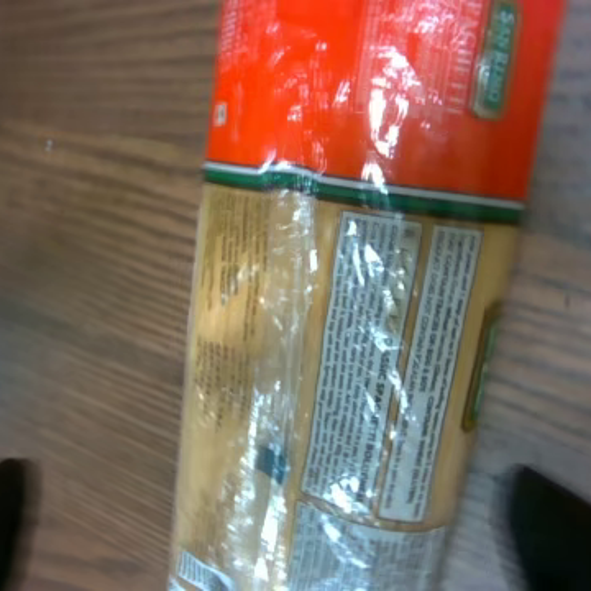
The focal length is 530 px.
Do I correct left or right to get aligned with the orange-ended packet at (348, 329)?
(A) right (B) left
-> (A) right
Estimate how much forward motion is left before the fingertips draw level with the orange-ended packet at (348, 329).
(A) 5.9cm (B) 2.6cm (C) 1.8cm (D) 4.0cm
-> (D) 4.0cm
